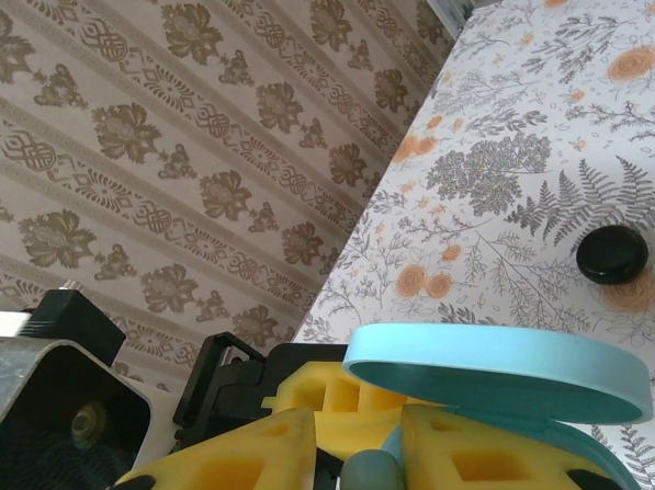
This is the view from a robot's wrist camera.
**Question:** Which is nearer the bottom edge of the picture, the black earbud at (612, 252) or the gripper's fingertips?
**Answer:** The gripper's fingertips

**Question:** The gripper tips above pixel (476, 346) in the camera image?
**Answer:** No

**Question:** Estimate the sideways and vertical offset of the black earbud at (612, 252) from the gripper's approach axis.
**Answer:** Right: 19.9cm, down: 5.9cm

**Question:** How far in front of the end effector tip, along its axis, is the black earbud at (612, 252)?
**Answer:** 22.7cm

